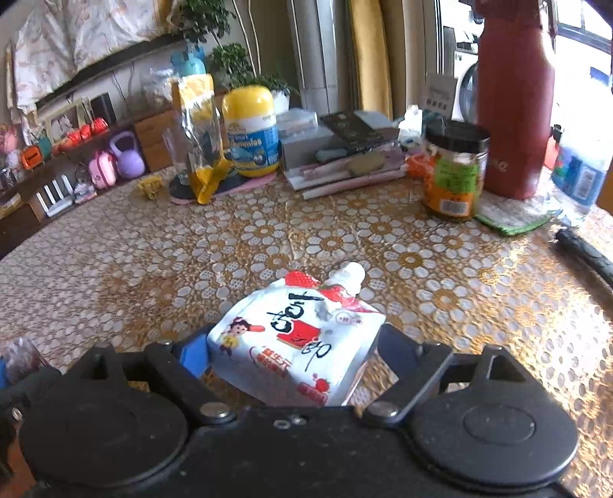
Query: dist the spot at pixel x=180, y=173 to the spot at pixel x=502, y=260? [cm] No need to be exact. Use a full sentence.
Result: The real-world distance between the spot at pixel x=180, y=173 and the spot at pixel x=502, y=260 is approximately 39 cm.
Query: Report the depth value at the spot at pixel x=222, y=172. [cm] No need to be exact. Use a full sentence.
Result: In camera coordinates, the spot at pixel x=222, y=172 has a depth of 34 cm.
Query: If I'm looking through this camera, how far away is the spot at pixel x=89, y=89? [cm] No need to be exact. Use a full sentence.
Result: Relative to the camera, the spot at pixel x=89, y=89 sits at a depth of 109 cm.
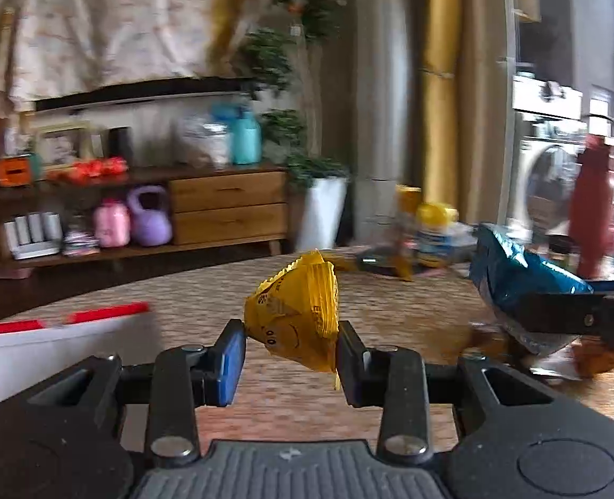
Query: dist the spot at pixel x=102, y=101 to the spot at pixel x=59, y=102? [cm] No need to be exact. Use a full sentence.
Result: The real-world distance between the spot at pixel x=102, y=101 and the spot at pixel x=59, y=102 is approximately 22 cm.
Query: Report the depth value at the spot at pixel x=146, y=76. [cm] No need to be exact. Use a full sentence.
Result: In camera coordinates, the spot at pixel x=146, y=76 has a depth of 152 cm.
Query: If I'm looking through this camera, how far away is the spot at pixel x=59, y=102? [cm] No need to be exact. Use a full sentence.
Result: Relative to the camera, the spot at pixel x=59, y=102 sits at a depth of 150 cm.
